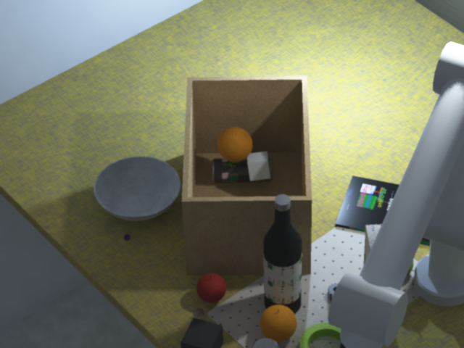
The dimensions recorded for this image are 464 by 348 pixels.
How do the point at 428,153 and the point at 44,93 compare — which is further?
the point at 44,93

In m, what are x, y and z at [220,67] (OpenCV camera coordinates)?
(-0.029, -0.255, 3.800)

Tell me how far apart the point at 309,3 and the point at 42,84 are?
0.709 m

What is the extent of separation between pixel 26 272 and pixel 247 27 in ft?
2.855

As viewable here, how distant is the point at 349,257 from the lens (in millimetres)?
3343

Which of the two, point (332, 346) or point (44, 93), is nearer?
point (332, 346)

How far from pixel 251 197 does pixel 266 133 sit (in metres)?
0.394

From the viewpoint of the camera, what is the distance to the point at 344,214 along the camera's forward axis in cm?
342.3

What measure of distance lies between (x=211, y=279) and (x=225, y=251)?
0.071 metres

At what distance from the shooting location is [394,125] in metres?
3.639

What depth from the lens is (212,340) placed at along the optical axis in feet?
10.240

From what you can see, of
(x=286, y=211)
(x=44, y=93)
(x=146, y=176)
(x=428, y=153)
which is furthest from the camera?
(x=44, y=93)

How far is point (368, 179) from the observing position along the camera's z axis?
3.500 m

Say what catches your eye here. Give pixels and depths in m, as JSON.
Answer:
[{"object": "block", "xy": [258, 166], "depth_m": 3.417}, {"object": "bowl", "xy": [137, 188], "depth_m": 3.505}]

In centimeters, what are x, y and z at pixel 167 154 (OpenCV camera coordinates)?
(-14.5, -4.5, 358.8)

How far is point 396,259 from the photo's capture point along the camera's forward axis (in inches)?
107.29

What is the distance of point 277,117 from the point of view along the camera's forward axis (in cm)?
350.2

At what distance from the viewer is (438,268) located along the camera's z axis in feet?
10.515
